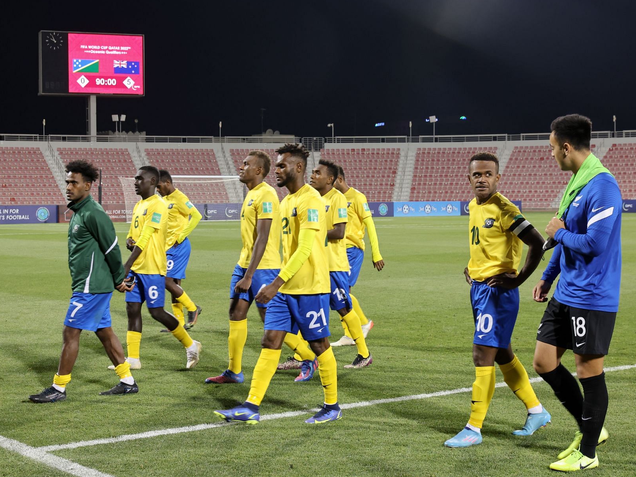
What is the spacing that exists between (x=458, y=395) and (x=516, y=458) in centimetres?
167

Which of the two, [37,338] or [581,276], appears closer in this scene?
[581,276]

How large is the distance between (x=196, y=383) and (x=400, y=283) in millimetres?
8617

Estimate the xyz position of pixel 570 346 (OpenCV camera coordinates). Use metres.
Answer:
(1.62, 0.70, 4.89)

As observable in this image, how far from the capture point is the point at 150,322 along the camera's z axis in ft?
36.9

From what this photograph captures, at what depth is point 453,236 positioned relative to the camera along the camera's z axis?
30897 mm

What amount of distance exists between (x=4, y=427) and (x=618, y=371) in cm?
566

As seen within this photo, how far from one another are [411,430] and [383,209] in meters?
51.3

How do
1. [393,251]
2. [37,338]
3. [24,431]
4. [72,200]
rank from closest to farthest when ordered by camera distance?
[24,431], [72,200], [37,338], [393,251]

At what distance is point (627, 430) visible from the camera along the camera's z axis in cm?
563

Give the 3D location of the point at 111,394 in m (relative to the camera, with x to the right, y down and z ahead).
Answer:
(-1.84, 1.39, 6.72)

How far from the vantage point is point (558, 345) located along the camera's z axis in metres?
4.92

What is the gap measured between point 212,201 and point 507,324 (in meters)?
48.3

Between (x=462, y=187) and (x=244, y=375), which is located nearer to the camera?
(x=244, y=375)

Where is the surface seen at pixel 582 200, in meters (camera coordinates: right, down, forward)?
(1.63, -0.24, 4.70)

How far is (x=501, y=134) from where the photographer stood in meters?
71.4

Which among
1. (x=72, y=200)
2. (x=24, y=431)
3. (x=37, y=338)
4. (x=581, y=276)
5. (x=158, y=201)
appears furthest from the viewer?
(x=37, y=338)

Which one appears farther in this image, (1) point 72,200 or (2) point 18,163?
(2) point 18,163

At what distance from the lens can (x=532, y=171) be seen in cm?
6538

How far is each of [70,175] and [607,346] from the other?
14.7 feet

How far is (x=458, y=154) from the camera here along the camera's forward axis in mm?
68668

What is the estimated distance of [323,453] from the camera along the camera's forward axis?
5115 millimetres

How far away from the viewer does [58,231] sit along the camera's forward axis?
37.0m
